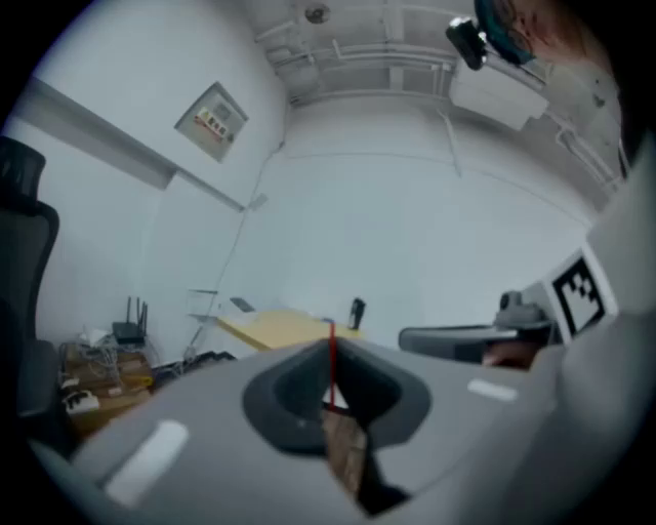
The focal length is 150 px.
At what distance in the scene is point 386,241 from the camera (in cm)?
101.0

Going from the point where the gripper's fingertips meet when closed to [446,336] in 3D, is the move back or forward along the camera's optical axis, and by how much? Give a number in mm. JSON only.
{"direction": "back", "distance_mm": 21}

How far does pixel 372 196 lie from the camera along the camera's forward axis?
1.094 m

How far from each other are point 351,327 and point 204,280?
1178 millimetres

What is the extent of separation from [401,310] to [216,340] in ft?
5.202

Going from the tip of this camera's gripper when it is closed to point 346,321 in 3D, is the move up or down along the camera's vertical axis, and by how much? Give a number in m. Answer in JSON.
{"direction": "down", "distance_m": 0.342}

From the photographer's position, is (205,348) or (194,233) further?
(205,348)

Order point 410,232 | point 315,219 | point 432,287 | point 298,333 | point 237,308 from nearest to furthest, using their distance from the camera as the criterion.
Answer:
point 237,308 → point 298,333 → point 432,287 → point 410,232 → point 315,219

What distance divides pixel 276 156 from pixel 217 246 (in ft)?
3.465

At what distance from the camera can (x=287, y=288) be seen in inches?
44.90

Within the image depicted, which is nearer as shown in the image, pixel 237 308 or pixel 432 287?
pixel 237 308

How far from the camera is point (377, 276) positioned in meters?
0.987

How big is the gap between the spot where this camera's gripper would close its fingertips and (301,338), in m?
0.558

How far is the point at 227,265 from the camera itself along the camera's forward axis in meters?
1.244

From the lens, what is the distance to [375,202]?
3.544 feet

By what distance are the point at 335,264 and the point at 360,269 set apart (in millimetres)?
175

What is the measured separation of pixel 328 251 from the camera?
1.106 m

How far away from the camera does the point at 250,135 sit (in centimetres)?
109.1

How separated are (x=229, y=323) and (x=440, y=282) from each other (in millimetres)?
1172

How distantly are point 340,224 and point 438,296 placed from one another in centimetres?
83.4

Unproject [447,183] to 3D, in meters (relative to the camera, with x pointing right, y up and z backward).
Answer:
(0.918, 0.615, -0.953)

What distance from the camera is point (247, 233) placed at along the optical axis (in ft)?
4.443

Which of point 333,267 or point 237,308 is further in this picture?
point 333,267

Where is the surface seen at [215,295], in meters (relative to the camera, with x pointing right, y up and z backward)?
(-0.921, -0.275, -1.080)

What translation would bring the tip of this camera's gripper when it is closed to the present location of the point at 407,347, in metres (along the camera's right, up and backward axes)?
(0.062, -0.023, -0.010)

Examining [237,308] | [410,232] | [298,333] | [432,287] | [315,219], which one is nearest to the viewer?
[237,308]

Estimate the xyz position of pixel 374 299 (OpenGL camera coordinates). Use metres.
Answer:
(0.295, -0.246, -0.966)
